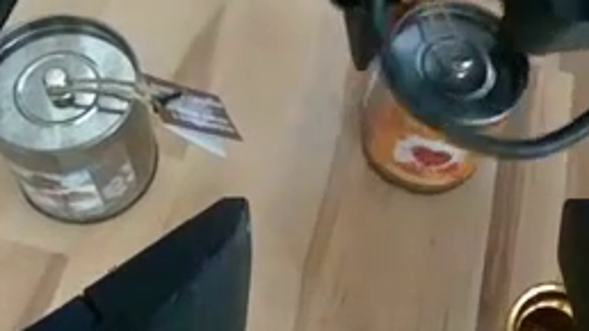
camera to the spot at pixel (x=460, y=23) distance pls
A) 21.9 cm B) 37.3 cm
B
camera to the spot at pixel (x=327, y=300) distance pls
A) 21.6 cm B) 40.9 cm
B
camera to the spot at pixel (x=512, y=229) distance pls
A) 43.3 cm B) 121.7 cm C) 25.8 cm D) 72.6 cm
A
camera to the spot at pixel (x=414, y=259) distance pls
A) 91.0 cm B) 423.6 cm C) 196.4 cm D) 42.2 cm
D
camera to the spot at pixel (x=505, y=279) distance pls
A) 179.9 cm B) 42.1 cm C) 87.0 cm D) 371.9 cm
B
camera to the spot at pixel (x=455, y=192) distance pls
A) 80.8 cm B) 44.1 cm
B
